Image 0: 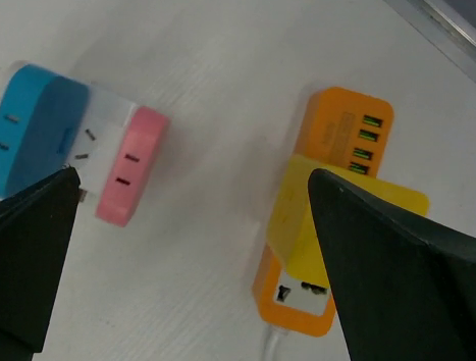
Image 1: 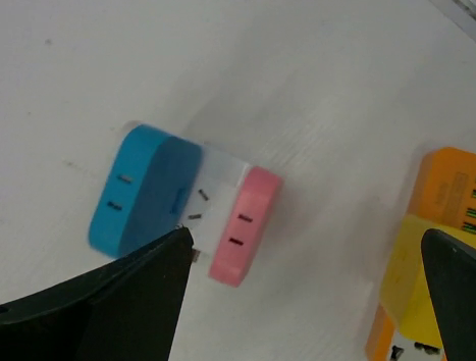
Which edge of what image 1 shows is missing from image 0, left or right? Left.
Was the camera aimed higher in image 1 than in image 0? Yes.
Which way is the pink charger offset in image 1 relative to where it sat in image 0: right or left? Right.
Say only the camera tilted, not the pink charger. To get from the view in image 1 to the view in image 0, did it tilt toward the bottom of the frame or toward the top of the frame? Toward the bottom of the frame.
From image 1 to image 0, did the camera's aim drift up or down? Down.
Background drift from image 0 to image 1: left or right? Right.
